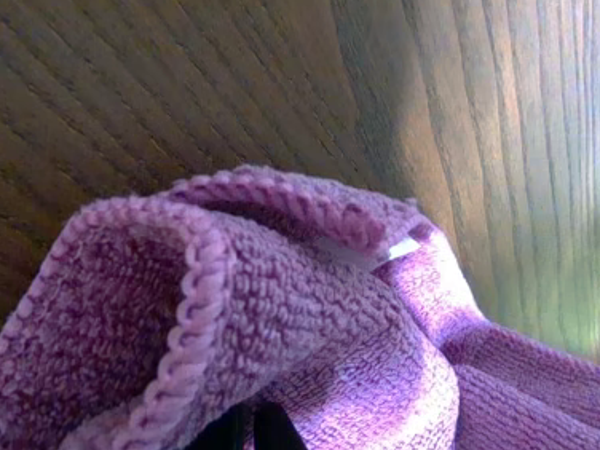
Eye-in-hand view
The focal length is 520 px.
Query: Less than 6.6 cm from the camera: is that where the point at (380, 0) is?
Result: No.
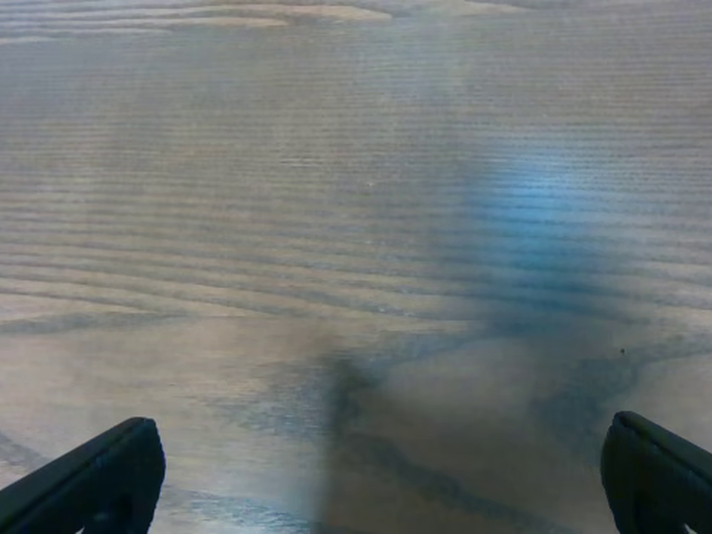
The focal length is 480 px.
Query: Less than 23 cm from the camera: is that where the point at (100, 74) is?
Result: No.
